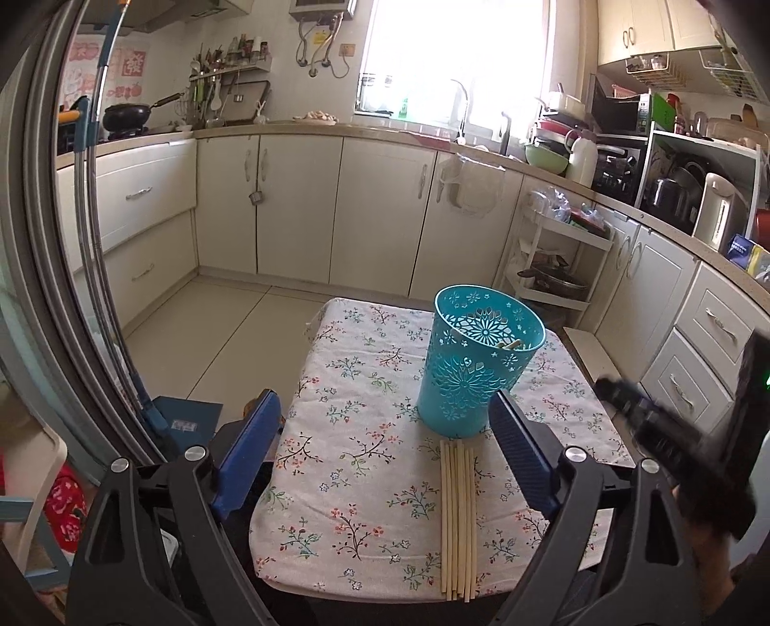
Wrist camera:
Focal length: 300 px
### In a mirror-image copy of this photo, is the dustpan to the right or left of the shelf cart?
right

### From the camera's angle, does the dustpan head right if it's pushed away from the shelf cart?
no

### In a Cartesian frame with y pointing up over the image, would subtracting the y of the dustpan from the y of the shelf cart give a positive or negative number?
positive

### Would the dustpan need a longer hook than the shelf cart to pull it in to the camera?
no

